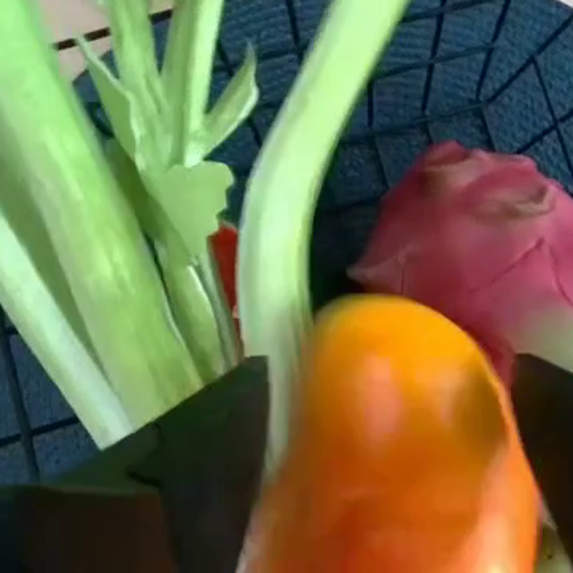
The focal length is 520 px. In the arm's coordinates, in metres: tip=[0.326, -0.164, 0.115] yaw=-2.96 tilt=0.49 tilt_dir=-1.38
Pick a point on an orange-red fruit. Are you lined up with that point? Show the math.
Orange-red fruit: at (389, 430)
Where the gripper would land: (396, 373)
Gap right in the picture ~ -0.002 m
Gap up in the picture ~ -0.013 m
Picture right, in the arm's axes = (cos(yaw), sin(yaw)) = (cos(-2.96), sin(-2.96)) = (-0.984, -0.181)
Picture up, in the arm's axes = (-sin(yaw), cos(yaw)) = (0.181, -0.984)
Move = gap right * picture right + gap up * picture up = -0.002 * (-0.984, -0.181) + (-0.013) * (0.181, -0.984) = (0.000, 0.013) m
Target = tip + move = (0.326, -0.164) + (0.000, 0.013) = (0.326, -0.151) m
Distance to move = sqrt(0.000**2 + 0.013**2) = 0.013 m
Lined up (within 0.02 m)? 0.013 < 0.02, so yes
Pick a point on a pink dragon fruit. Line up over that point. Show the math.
Pink dragon fruit: at (514, 253)
Where the gripper would land: (396, 373)
Gap right in the picture ~ 0.034 m
Gap up in the picture ~ 0.031 m
Picture right, in the arm's axes = (cos(yaw), sin(yaw)) = (cos(-2.96), sin(-2.96)) = (-0.984, -0.181)
Picture up, in the arm's axes = (-sin(yaw), cos(yaw)) = (0.181, -0.984)
Move = gap right * picture right + gap up * picture up = 0.034 * (-0.984, -0.181) + 0.031 * (0.181, -0.984) = (-0.028, -0.037) m
Target = tip + move = (0.326, -0.164) + (-0.028, -0.037) = (0.298, -0.201) m
Distance to move = sqrt((-0.028)**2 + (-0.037)**2) = 0.046 m
Lined up before moving (within 0.02 m)? 0.046 >= 0.02, so no
